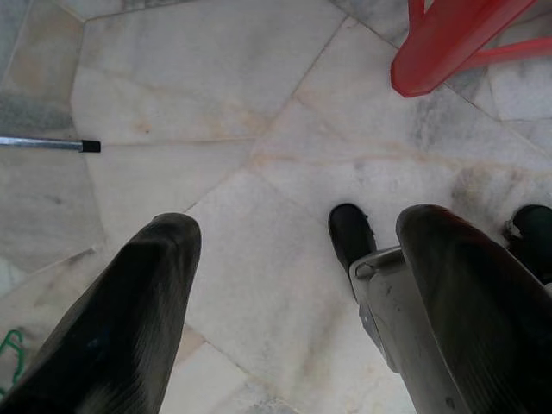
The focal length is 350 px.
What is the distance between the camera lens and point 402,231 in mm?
102

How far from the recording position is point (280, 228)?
64.8 centimetres

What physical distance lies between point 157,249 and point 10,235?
0.828 meters

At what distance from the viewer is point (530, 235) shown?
0.573 m

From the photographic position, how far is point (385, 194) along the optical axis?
2.046ft

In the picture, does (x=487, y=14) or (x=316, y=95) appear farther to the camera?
(x=316, y=95)

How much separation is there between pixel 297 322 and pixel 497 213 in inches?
15.94

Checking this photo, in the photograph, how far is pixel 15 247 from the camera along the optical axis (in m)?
0.714

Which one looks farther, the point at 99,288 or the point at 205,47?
the point at 205,47

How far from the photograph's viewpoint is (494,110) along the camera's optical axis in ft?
1.943

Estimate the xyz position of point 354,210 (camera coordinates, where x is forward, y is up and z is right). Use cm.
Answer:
(61.5, -0.6, 13.1)

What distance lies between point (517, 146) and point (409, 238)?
0.631 m

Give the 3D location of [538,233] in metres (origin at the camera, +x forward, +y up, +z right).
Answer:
(0.564, -0.043, 0.419)

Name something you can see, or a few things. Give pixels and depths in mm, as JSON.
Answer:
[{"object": "metal rod", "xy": [42, 143], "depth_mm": 676}]

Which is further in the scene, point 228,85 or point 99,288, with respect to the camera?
point 228,85

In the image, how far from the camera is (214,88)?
2.111ft

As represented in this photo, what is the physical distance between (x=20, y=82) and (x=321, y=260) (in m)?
0.681

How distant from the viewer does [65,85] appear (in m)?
0.677
